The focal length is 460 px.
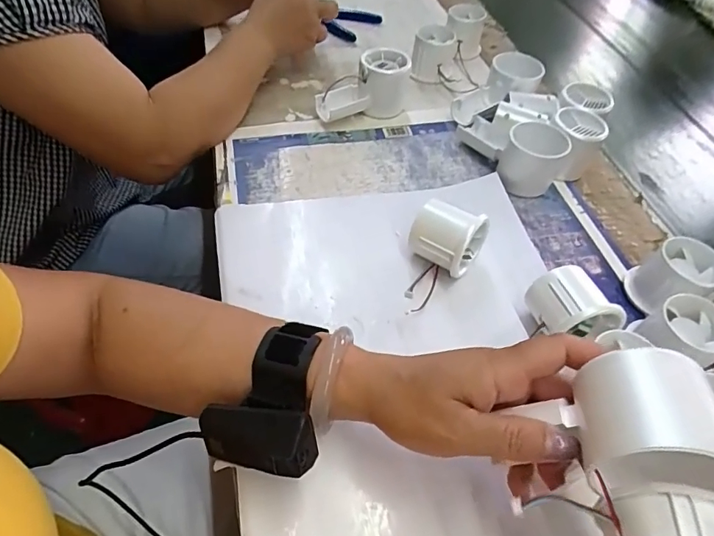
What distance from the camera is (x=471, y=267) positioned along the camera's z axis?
0.425 metres

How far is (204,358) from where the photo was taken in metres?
0.291

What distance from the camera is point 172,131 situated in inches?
18.02

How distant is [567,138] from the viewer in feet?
1.570

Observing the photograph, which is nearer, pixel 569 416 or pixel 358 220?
pixel 569 416

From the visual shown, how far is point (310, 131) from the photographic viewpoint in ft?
1.758

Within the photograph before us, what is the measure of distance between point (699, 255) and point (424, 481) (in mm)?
301

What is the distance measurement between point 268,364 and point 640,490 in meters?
0.196

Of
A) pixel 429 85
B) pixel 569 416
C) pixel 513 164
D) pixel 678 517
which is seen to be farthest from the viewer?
pixel 429 85

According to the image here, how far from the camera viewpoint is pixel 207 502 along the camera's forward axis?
0.445 meters

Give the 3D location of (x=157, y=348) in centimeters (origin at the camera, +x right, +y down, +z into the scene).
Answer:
(-13.0, 5.3, 29.4)

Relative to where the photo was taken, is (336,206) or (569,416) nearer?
(569,416)

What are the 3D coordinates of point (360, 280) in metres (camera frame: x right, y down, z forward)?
(0.002, 0.011, 0.408)

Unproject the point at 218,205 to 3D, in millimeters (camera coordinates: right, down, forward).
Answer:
(-134, -61, 447)

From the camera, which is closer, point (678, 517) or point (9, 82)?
point (678, 517)

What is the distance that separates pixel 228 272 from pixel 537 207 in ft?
1.037

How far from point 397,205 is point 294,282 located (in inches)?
5.47

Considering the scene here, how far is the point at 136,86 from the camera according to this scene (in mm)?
429

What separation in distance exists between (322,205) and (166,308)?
19.8 centimetres

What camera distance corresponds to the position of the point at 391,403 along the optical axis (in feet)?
0.812

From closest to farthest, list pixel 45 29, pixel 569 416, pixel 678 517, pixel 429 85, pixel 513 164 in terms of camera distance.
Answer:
1. pixel 678 517
2. pixel 569 416
3. pixel 45 29
4. pixel 513 164
5. pixel 429 85

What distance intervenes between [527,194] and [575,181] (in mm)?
68

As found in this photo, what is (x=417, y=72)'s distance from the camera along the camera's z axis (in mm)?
617
